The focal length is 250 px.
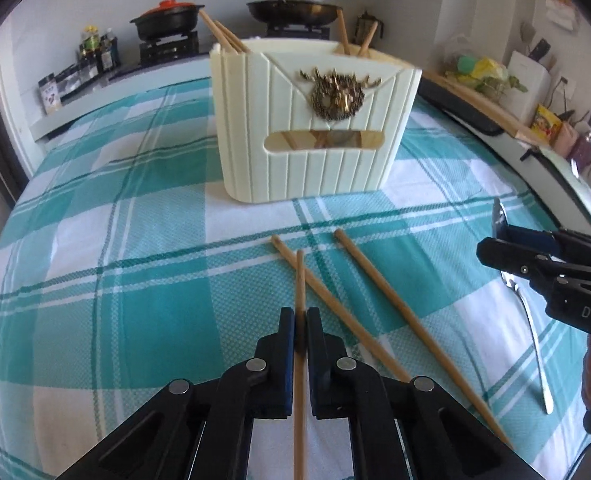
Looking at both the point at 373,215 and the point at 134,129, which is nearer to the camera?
the point at 373,215

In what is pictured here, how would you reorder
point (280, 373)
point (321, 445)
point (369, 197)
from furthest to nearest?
point (369, 197), point (321, 445), point (280, 373)

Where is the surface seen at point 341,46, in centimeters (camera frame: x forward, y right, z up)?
(21.0, 4.9, 21.3)

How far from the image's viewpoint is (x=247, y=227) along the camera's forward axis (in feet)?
0.629

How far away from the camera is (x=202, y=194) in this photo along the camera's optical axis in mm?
214

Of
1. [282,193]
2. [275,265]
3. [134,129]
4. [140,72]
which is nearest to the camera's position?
[275,265]

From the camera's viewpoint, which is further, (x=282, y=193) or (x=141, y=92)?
(x=141, y=92)

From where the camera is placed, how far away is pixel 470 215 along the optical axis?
8.88 inches

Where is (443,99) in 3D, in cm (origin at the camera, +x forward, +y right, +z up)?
(42.1, 32.7, 31.9)

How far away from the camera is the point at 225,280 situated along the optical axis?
16.2cm

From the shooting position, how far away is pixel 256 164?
0.179 meters

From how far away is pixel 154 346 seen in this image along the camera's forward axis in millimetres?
127

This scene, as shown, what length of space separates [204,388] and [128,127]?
0.431 meters

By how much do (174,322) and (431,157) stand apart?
345mm

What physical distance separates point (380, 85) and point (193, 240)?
17.9 centimetres

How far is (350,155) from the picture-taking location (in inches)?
7.55

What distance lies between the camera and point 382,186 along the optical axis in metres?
0.232

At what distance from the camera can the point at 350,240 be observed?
7.48 inches

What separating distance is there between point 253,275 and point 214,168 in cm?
13.4

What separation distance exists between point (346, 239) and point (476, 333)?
0.128 metres

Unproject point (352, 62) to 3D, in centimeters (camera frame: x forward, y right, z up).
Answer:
(12.9, 3.6, 11.5)

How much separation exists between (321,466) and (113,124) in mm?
543

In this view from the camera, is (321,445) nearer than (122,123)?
Yes
